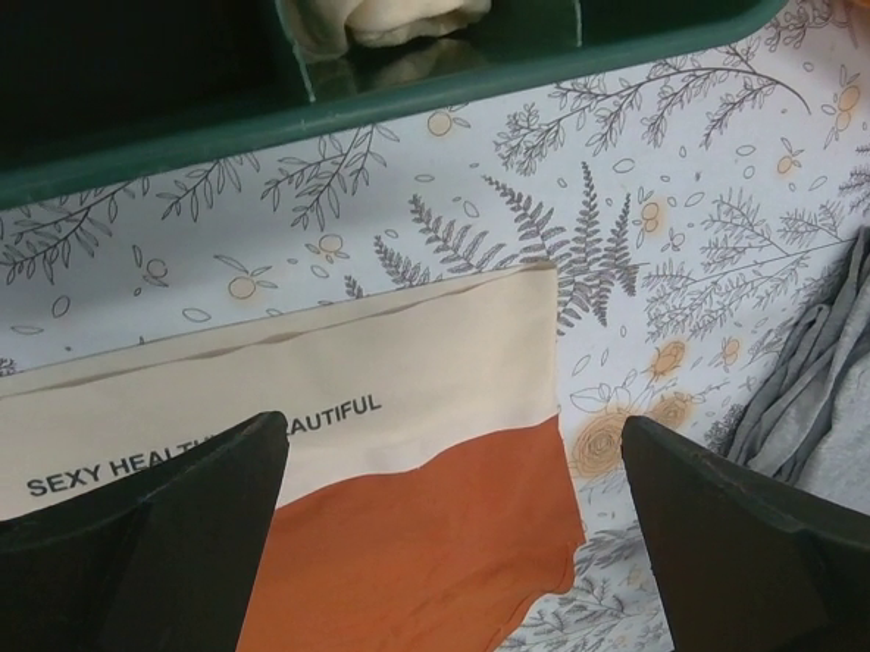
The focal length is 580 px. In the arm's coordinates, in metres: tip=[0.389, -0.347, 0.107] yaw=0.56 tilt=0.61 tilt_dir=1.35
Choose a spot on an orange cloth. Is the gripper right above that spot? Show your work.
Orange cloth: at (397, 579)
Where the gripper would land: (358, 316)
Error right in the picture ~ 0.009 m
Error up in the picture ~ -0.142 m
Picture right, in the arm's axes = (cos(yaw), sin(yaw)) = (cos(0.56), sin(0.56)) = (0.847, 0.531)
Picture up, in the arm's axes = (-sin(yaw), cos(yaw)) = (-0.531, 0.847)
Move = error right * picture right + error up * picture up = 0.009 * (0.847, 0.531) + (-0.142) * (-0.531, 0.847) = (0.083, -0.115) m
Goal = tip + move = (0.389, -0.347) + (0.083, -0.115) = (0.472, -0.462) m
Distance to move = sqrt(0.083**2 + (-0.115)**2) = 0.142 m
Lined up (within 0.02 m)? 0.142 >= 0.02, so no
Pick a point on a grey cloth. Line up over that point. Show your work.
Grey cloth: at (841, 422)
Where the gripper would land: (358, 316)
Error right in the picture ~ 0.250 m
Error up in the picture ~ -0.088 m
Picture right, in the arm's axes = (cos(yaw), sin(yaw)) = (cos(0.56), sin(0.56)) = (0.847, 0.531)
Picture up, in the arm's axes = (-sin(yaw), cos(yaw)) = (-0.531, 0.847)
Move = error right * picture right + error up * picture up = 0.250 * (0.847, 0.531) + (-0.088) * (-0.531, 0.847) = (0.258, 0.058) m
Goal = tip + move = (0.389, -0.347) + (0.258, 0.058) = (0.647, -0.289) m
Distance to move = sqrt(0.258**2 + 0.058**2) = 0.264 m
Already lined up (within 0.02 m)? 0.264 >= 0.02, so no
